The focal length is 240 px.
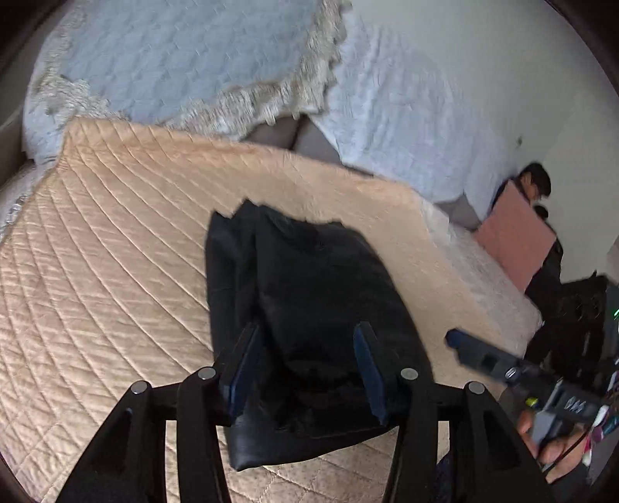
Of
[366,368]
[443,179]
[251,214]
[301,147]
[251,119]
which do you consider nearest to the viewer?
[366,368]

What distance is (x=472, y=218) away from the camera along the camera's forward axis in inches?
32.46

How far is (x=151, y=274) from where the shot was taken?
0.635 ft

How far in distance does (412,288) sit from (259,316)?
28.0 centimetres

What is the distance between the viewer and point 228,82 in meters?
0.318

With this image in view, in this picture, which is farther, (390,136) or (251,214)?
(390,136)

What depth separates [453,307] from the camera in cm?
37.1

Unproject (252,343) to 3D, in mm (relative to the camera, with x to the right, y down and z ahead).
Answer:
(-23, 34, 94)

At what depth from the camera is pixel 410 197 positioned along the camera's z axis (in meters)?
0.557

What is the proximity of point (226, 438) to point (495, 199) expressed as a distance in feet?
4.203

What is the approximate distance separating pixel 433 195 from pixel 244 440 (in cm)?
78.4

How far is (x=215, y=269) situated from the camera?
206 millimetres

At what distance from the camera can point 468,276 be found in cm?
50.5

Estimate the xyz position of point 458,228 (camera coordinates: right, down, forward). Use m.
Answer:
(0.607, -0.141, 0.796)

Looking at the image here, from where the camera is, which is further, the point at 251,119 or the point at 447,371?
the point at 251,119

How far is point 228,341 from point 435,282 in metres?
0.385

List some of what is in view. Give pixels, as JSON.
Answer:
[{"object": "peach quilted bedspread", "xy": [96, 271]}]

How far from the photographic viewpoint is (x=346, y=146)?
0.494 metres
